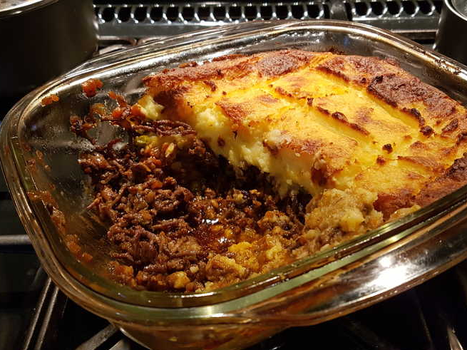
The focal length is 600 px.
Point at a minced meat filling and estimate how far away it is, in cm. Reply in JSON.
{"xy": [186, 212], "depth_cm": 36.4}
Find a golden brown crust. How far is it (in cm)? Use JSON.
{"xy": [341, 121], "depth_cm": 34.1}
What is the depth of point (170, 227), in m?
0.350
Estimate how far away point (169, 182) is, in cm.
37.2
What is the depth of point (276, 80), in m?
0.381
